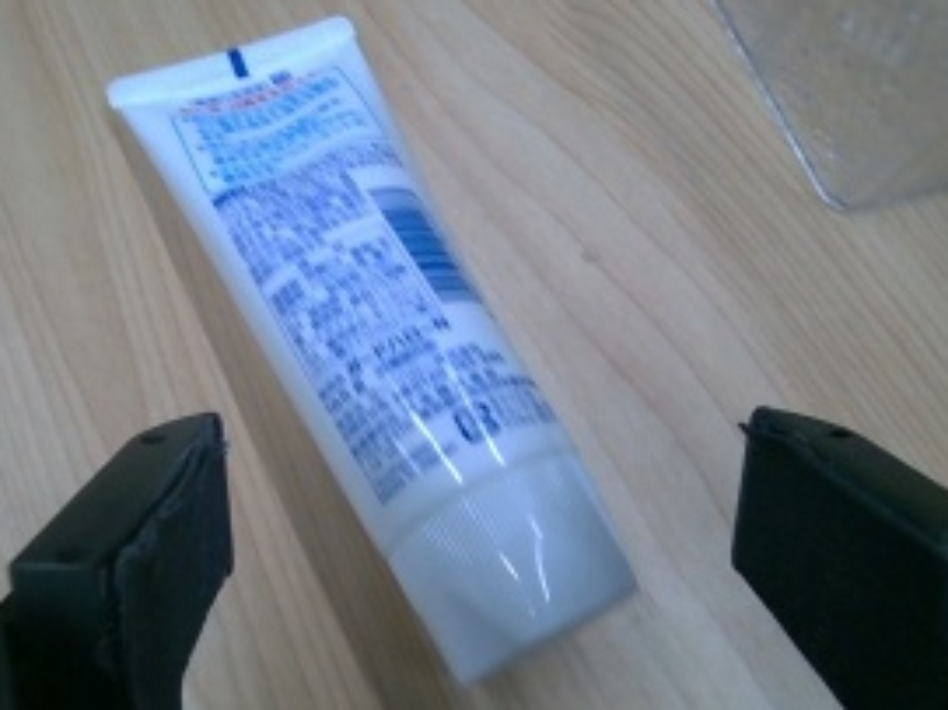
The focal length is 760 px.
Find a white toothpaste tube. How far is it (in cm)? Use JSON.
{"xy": [264, 127], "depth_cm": 16.9}
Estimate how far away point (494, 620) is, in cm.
13.0
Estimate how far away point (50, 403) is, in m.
0.16
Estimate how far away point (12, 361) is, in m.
0.16
